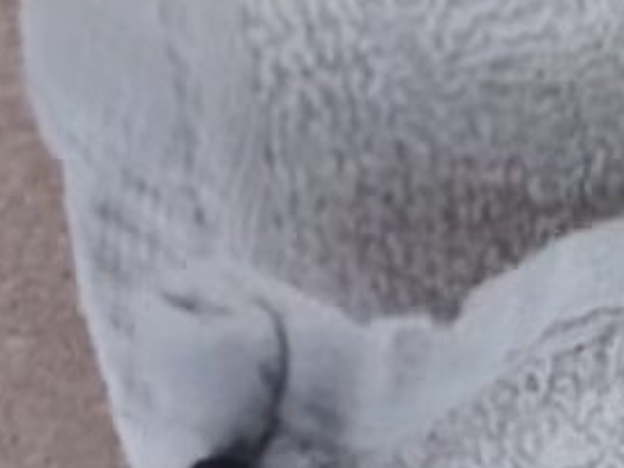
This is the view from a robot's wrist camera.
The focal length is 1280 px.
1. How far away from the viewer does the surface at x=434, y=386 sit?
a) 9.0 centimetres b) 12.9 centimetres c) 6.3 centimetres
b
2. distance from camera to the surface at x=364, y=111?
a) 2.7 centimetres b) 27.6 centimetres c) 5.9 centimetres d) 12.8 centimetres
d
3. Estimate the true distance between the surface at x=137, y=95 and the surface at x=364, y=111.
2.3 centimetres.
